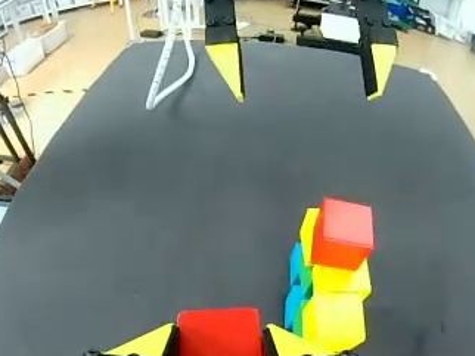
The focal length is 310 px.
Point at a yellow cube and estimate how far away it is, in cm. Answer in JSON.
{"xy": [329, 281], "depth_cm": 17.6}
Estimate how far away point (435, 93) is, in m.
0.491
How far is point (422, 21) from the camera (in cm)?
294.9
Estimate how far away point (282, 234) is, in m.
0.302
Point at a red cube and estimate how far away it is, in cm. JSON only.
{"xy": [342, 244], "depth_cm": 16.0}
